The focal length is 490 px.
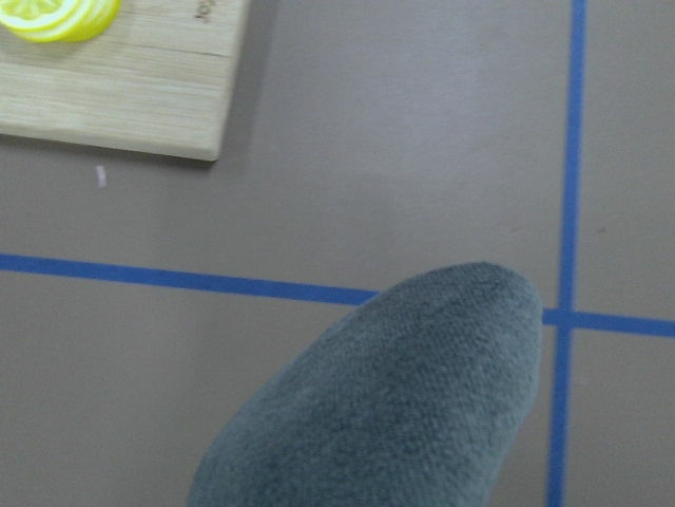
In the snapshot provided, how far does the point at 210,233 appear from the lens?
1.007ft

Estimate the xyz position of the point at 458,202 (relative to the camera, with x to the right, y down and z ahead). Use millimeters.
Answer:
(76, -32, 311)

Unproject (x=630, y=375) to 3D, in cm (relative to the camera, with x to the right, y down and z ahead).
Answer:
(17.7, 7.5, 29.6)

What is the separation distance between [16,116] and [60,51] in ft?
0.163

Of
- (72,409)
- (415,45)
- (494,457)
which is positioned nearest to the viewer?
(494,457)

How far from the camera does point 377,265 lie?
0.999 feet

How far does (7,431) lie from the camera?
0.944 feet

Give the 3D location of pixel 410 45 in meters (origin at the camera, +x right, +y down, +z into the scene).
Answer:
(0.048, -0.139, 0.328)

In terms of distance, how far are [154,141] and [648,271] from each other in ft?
1.045

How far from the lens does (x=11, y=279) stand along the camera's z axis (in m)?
0.302

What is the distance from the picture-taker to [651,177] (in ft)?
1.033

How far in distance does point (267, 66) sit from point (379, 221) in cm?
12.8

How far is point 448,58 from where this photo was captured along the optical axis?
1.073 feet

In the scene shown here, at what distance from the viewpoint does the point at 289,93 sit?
0.322 m

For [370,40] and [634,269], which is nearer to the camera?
[634,269]

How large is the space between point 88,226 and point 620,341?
1.112 feet

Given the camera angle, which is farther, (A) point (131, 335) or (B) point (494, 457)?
(A) point (131, 335)

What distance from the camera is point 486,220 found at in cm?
31.0

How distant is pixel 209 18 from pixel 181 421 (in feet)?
0.826

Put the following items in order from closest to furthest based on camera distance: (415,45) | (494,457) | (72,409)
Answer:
(494,457), (72,409), (415,45)

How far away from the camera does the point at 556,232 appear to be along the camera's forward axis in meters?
0.309

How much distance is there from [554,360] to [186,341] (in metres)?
0.224
